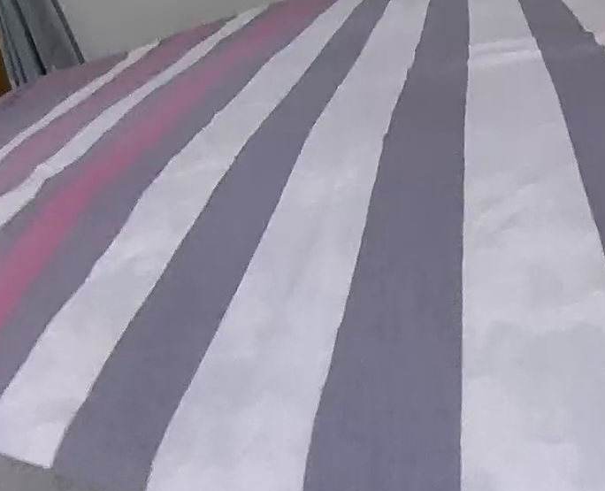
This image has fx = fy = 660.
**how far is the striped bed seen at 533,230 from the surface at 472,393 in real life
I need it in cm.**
They're about 9.2 cm apart.

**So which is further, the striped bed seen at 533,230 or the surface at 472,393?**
That would be the striped bed seen at 533,230.

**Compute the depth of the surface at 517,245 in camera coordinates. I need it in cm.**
Its depth is about 24.2 cm.

